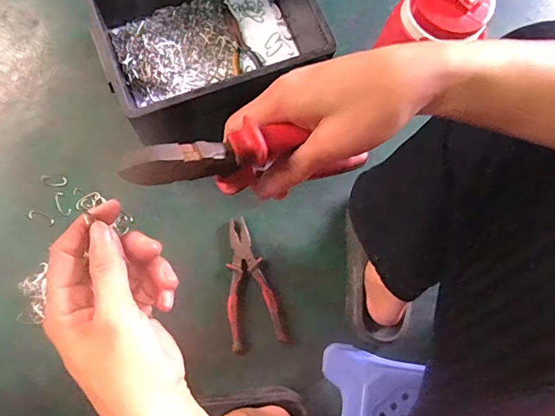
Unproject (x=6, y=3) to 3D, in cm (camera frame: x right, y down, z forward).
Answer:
(-48.6, -36.6, 75.8)

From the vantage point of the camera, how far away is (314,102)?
0.787ft

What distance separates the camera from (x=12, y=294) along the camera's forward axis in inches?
25.51

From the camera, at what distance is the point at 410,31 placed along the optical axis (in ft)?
2.076

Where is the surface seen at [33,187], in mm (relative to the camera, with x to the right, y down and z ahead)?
(-395, -32, 689)

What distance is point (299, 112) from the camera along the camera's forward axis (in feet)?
0.805

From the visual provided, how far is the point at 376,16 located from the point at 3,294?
820 mm

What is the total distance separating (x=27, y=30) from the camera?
0.755 meters

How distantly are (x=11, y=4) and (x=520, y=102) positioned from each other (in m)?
0.848

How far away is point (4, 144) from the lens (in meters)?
0.703

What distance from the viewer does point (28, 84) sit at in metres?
0.729

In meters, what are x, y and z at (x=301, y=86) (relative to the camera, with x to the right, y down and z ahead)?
(0.013, -0.066, 0.243)

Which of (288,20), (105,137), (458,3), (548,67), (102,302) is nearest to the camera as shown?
(102,302)

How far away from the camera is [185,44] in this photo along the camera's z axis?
2.511ft

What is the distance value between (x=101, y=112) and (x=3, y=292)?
32.3 cm

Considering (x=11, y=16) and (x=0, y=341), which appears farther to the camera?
(x=11, y=16)

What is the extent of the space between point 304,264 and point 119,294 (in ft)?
1.668

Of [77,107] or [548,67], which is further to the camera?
[77,107]

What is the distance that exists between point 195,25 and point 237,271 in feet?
1.446

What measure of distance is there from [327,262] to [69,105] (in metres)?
0.504

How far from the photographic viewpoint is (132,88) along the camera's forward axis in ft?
2.397

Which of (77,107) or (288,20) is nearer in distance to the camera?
(77,107)

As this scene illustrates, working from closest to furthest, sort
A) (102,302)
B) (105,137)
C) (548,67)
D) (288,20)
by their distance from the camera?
(102,302) → (548,67) → (105,137) → (288,20)
